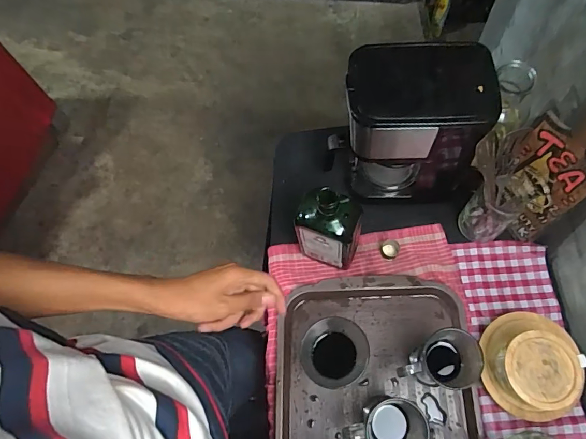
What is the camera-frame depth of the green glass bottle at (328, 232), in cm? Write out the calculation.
Edge pixels: (340, 193), (315, 260)
Physical size across the line of sight ≈ 10.8 cm
Size in pixels = √((340 - 315)² + (260 - 193)²) = 72 px
Focal length ≈ 400 px
Distance = focal length × physical size / size in pixels = 400 × 10.8 / 72 = 60.0 cm
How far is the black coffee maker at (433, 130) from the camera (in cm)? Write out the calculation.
Edge pixels: (347, 107), (502, 107)
Physical size across the line of sight ≈ 25.0 cm
Size in pixels = 502 - 347 = 155 px
Distance = focal length × physical size / size in pixels = 400 × 25.0 / 155 = 64.5 cm
